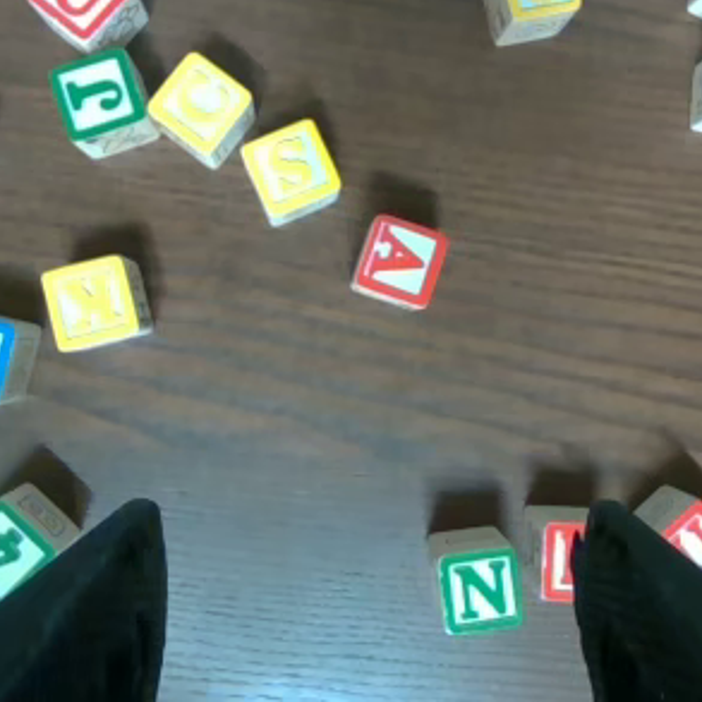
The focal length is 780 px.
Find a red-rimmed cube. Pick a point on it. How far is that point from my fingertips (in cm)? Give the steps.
Where the fingertips would meet: pixel (356, 546), depth ≈ 9.5 cm
Red-rimmed cube: pixel (403, 250), depth ≈ 29.6 cm
Ahead = object depth - fingertip depth = 29.6 - 9.5 = 20.1 cm
Right of the fingertips ≈ 1.6 cm
Down from the fingertips ≈ -4.2 cm
Distance = √(ahead² + right² + down²) = √(20.1² + 1.6² + (-4.2)²) = 20.6 cm
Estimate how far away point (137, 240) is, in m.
0.318
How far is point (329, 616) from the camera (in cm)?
31.3
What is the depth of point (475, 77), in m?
0.334
